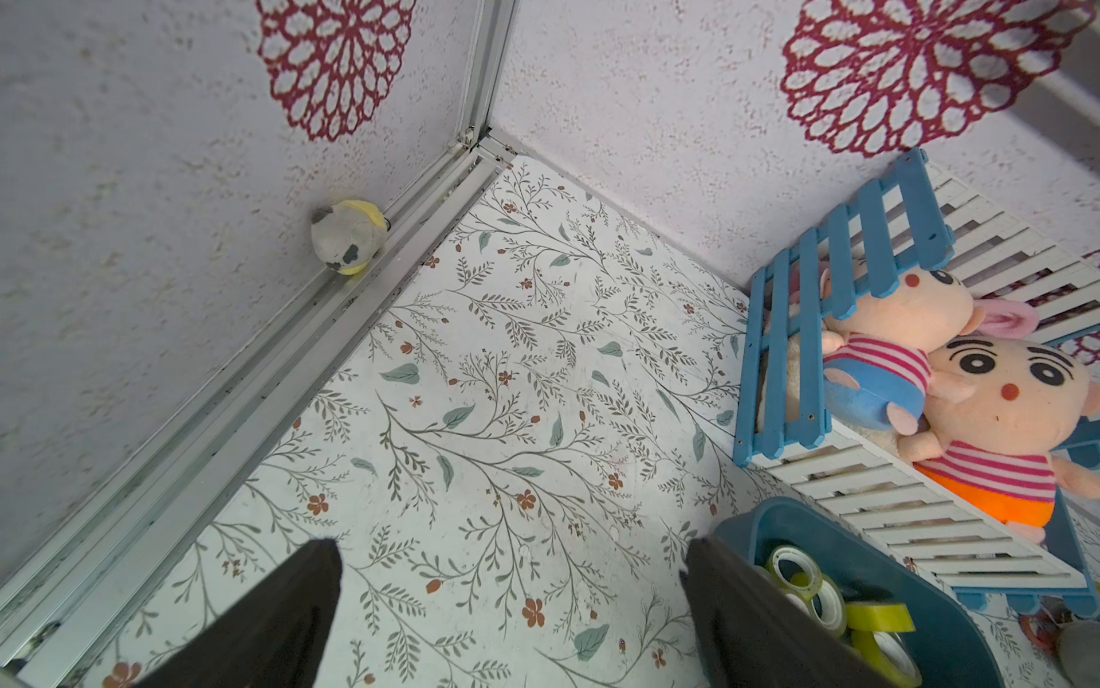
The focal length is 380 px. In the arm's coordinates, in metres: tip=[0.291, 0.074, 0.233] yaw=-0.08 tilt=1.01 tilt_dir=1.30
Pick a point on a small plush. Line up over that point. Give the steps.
Small plush: at (349, 227)
Spot straight below the gripper: (434, 569)
Error right in the image ≈ -0.110 m
Error up in the image ≈ 0.260 m
Image right, in the arm's axes = (cos(yaw), sin(yaw)) = (cos(-0.08), sin(-0.08)) = (0.997, -0.080)
Image up, in the arm's axes = (-sin(yaw), cos(yaw)) = (0.080, 0.997)
Move = error right × image right + error up × image up = -0.110 × (0.997, -0.080) + 0.260 × (0.080, 0.997) = (-0.089, 0.268) m
Goal = tip + move = (0.291, 0.074) + (-0.089, 0.268) = (0.202, 0.342) m
Distance to move = √((-0.089)² + 0.268²) = 0.282 m
Lined up already (within 0.02 m)? 0.282 ≥ 0.02, so no
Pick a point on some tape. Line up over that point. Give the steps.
Tape: at (884, 617)
Spot straight below the gripper: (434, 569)
Error right in the image ≈ 0.394 m
Error up in the image ≈ -0.034 m
Image right, in the arm's axes = (cos(yaw), sin(yaw)) = (cos(-0.08), sin(-0.08)) = (0.997, -0.080)
Image up, in the arm's axes = (-sin(yaw), cos(yaw)) = (0.080, 0.997)
Move = error right × image right + error up × image up = 0.394 × (0.997, -0.080) + (-0.034) × (0.080, 0.997) = (0.390, -0.065) m
Goal = tip + move = (0.291, 0.074) + (0.390, -0.065) = (0.681, 0.009) m
Distance to move = √(0.390² + (-0.065)²) = 0.395 m
Lined up already (within 0.02 m)? 0.395 ≥ 0.02, so no
